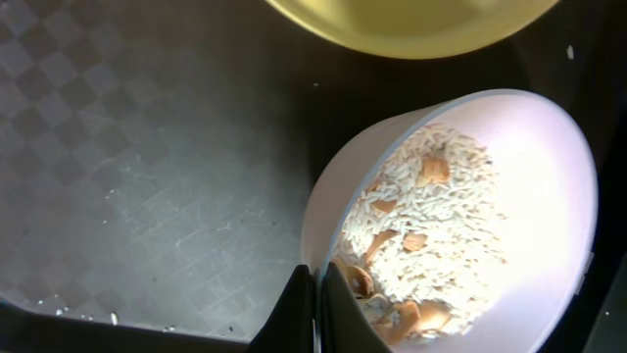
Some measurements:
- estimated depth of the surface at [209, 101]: 0.145m.
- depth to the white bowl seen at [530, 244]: 0.140m.
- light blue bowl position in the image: No light blue bowl visible.
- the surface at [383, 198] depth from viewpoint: 0.138m.
